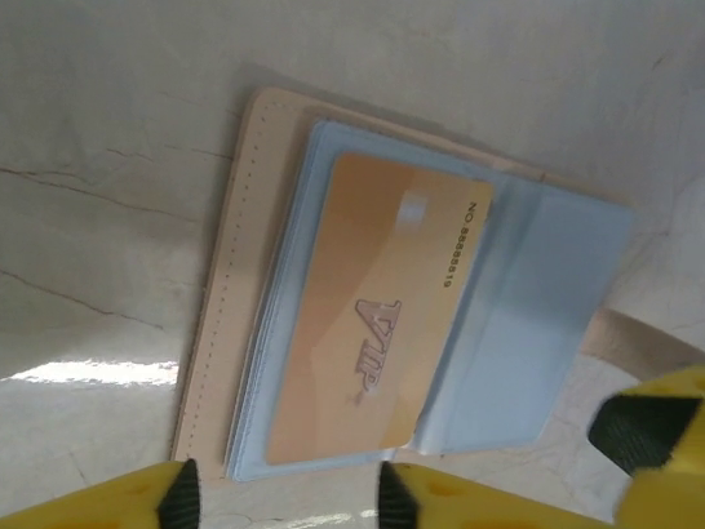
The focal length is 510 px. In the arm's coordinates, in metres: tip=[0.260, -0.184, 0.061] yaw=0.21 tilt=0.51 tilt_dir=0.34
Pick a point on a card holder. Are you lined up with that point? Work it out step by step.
Card holder: at (545, 307)
Going straight down, the gripper lands at: (203, 380)
Error right in the image ≈ 0.121 m
Error up in the image ≈ -0.003 m
Image right, in the arm's axes = (cos(yaw), sin(yaw)) = (cos(0.21), sin(0.21)) = (0.978, 0.208)
Image up, in the arm's axes = (-sin(yaw), cos(yaw)) = (-0.208, 0.978)
Move = error right × image right + error up × image up = 0.121 × (0.978, 0.208) + (-0.003) × (-0.208, 0.978) = (0.119, 0.022) m
New position = tip + move = (0.260, -0.184) + (0.119, 0.022) = (0.379, -0.162) m
Distance to move = √(0.119² + 0.022²) = 0.121 m
Lined up (within 0.02 m)? 0.121 ≥ 0.02, so no
